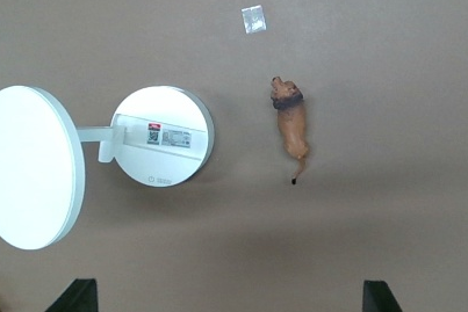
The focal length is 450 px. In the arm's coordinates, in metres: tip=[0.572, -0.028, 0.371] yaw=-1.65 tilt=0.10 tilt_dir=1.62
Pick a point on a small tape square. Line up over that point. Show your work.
Small tape square: at (254, 19)
Spot straight below the gripper: (282, 140)
Error right in the picture ~ -0.031 m
Error up in the picture ~ 0.145 m
Picture right, in the arm's axes = (cos(yaw), sin(yaw)) = (cos(-1.65), sin(-1.65)) = (-0.079, -0.997)
Picture up, in the arm's axes = (-sin(yaw), cos(yaw)) = (0.997, -0.079)
Move = error right * picture right + error up * picture up = -0.031 * (-0.079, -0.997) + 0.145 * (0.997, -0.079) = (0.147, 0.019) m
Target = tip + move = (0.572, -0.028) + (0.147, 0.019) = (0.719, -0.009) m
Length of the move = sqrt(0.147**2 + 0.019**2) = 0.148 m
Lined up before the move (within 0.02 m)? 0.148 >= 0.02, so no
